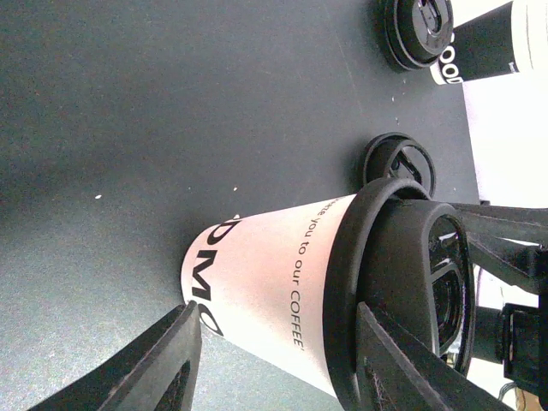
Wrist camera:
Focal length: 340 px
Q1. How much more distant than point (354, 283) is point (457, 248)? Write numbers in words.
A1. three centimetres

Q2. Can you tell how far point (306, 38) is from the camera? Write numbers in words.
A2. twenty-six centimetres

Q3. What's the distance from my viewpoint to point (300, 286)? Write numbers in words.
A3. eleven centimetres

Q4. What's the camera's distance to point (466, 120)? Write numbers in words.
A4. fifty-four centimetres

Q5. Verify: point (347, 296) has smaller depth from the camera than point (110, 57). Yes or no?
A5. yes

